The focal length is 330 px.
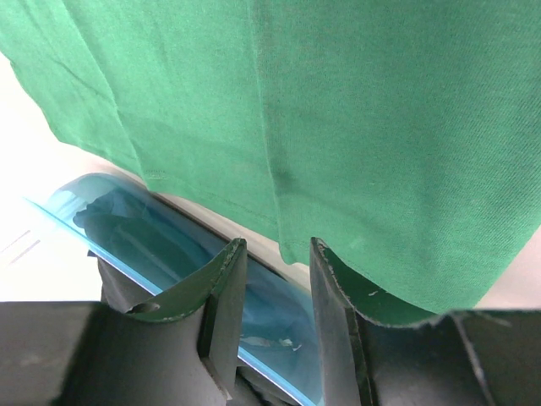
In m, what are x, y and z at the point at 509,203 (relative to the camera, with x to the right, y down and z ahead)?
(0.080, 0.000, 0.112)

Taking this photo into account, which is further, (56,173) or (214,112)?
(56,173)

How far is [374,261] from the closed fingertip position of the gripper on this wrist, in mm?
62

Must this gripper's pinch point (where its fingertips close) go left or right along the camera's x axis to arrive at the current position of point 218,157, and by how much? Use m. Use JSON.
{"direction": "left", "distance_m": 0.035}

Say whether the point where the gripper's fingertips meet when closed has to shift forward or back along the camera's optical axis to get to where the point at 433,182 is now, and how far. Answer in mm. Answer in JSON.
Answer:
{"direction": "back", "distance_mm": 24}

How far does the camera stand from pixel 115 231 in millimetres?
267

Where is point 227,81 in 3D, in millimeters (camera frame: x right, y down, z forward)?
(-22, -57, 154)

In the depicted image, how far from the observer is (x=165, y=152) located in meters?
0.234

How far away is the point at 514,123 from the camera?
9.6 centimetres

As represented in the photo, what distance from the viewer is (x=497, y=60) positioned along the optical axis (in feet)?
0.291

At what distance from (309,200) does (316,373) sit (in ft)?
0.537

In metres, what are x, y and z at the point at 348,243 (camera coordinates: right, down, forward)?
(0.041, 0.022, 0.183)

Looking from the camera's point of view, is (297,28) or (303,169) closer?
(297,28)

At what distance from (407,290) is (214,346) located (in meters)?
0.131

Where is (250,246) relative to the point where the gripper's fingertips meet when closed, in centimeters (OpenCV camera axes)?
(-2.1, 1.6, 12.5)

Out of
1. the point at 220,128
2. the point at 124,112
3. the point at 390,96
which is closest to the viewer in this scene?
the point at 390,96

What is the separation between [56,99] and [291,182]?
234mm

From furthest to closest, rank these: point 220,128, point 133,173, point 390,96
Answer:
1. point 133,173
2. point 220,128
3. point 390,96

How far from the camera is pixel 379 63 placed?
10.8 cm

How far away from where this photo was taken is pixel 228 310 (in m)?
0.096

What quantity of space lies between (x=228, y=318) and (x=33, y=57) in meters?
0.271

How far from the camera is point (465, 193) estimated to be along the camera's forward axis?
0.120 meters

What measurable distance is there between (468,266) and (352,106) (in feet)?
0.277

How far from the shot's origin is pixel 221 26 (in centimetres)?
13.4

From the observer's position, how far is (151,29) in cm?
15.8

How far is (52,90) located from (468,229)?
0.313m
